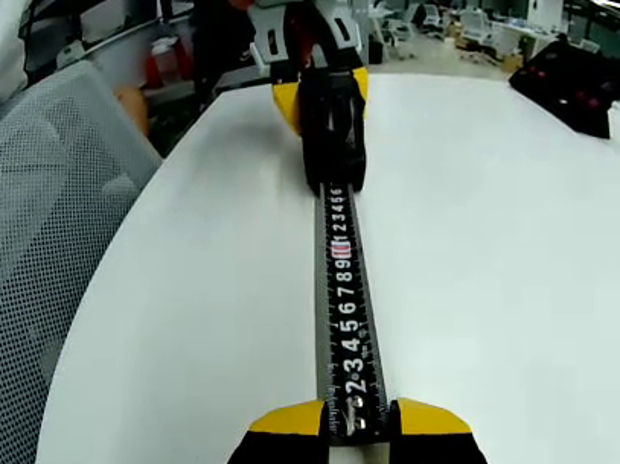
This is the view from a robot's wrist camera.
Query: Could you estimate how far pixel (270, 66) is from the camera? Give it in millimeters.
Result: 262
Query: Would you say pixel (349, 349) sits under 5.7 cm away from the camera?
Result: nope
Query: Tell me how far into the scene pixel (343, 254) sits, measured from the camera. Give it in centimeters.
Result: 18.5
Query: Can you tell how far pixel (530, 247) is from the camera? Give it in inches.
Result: 7.1
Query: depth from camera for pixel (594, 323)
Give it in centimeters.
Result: 12.5
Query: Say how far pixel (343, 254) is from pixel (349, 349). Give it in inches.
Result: 2.5
